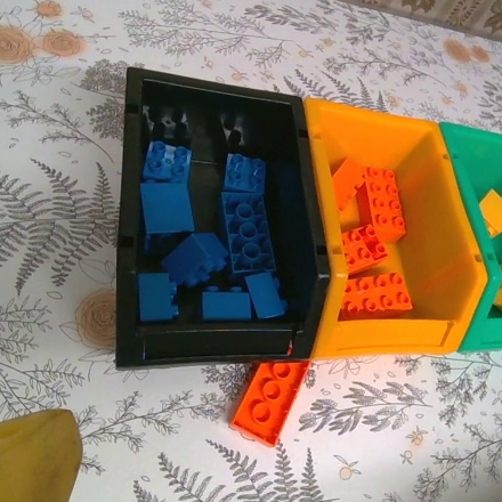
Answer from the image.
With x increasing rightward, is the step dx from the image centre to the yellow-orange bin at 438,260 positive? Yes.
With the picture turned half a revolution, where would the gripper lie relative to the yellow brick at 496,211, right or left? Right.
On a slide of this picture viewed from its reverse side, which way from the yellow brick at 496,211 is the blue brick at 200,257, right or left? Right.
